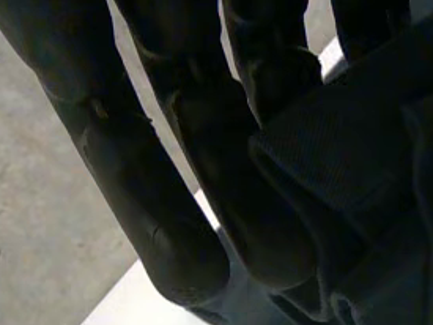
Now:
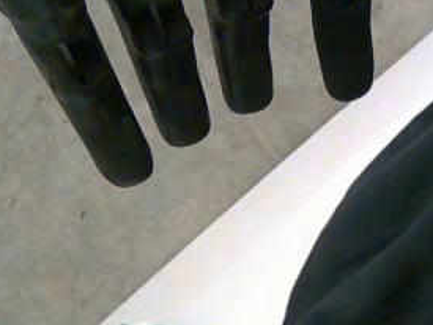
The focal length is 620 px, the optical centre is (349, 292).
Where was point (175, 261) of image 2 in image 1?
[114, 291]
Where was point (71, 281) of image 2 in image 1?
out of view
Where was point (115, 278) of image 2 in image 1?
[48, 320]
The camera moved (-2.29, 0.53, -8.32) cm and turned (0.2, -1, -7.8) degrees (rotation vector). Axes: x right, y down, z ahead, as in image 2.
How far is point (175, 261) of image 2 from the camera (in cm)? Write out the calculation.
Match in image 1: (114, 291)
Lens distortion: small
With the camera's turn undone = (114, 291) rotated by (-0.2, 1, 7.8) degrees = (128, 262)
Shift in x = 128 - 175 = -47 px
Pixels from centre = 128 - 349 = -221 px
Depth = (focal length * move right - pixels from centre * move ahead) / shift = (620 * (-2.29) - (-221) * (-8.32)) / (-47) = (-1419.8 - 1838.72) / (-47) = -3258.52 / (-47) = 69.3 cm
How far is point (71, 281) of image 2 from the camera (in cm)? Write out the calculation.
Match in image 1: out of view, so can't triangulate
Estimated depth: about 66.7 cm
